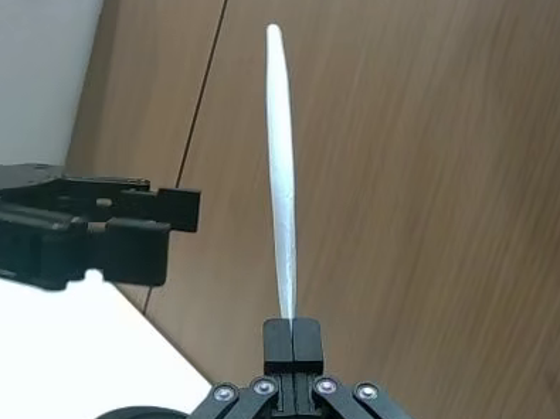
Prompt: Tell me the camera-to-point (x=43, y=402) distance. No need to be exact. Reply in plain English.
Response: 17 inches from the camera.

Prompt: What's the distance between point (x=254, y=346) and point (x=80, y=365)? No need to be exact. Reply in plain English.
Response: I get 7 inches.

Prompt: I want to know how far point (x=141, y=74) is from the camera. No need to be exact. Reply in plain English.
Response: That's 29 inches.

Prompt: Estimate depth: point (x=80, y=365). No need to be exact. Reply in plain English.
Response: About 20 inches from the camera.

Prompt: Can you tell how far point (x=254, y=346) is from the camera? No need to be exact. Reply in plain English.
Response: Roughly 20 inches.

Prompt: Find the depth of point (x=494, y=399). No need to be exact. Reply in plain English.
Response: It's roughly 13 inches from the lens.

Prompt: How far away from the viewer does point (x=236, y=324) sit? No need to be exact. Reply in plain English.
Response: Looks like 21 inches.

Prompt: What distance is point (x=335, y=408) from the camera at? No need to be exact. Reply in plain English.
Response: It's roughly 6 inches from the lens.

